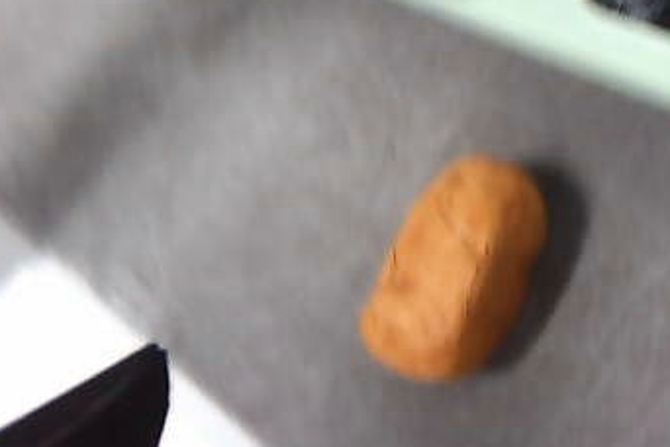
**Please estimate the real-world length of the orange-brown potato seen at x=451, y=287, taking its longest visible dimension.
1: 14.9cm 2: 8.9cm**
2

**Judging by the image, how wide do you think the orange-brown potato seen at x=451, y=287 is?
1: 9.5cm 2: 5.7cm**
2

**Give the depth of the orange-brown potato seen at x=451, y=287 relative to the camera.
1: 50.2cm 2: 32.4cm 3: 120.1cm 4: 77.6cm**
2

